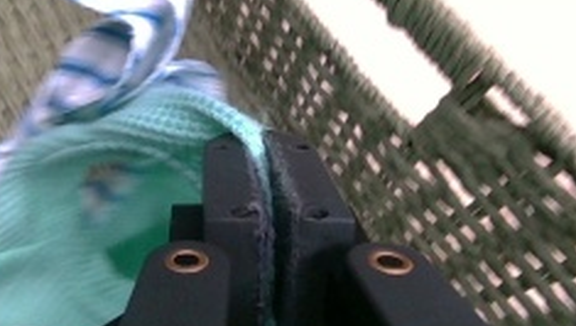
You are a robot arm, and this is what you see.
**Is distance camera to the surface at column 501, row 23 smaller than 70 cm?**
yes

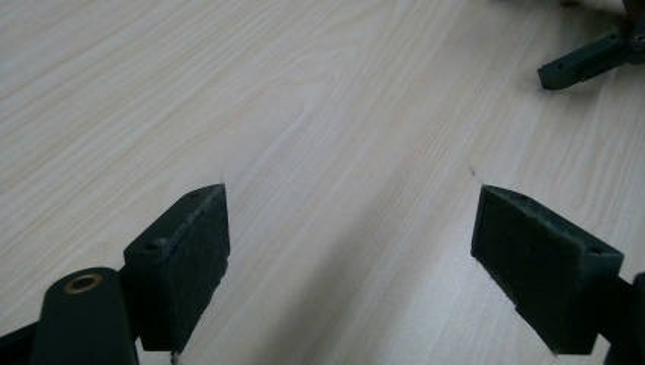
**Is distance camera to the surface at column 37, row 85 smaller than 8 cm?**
no

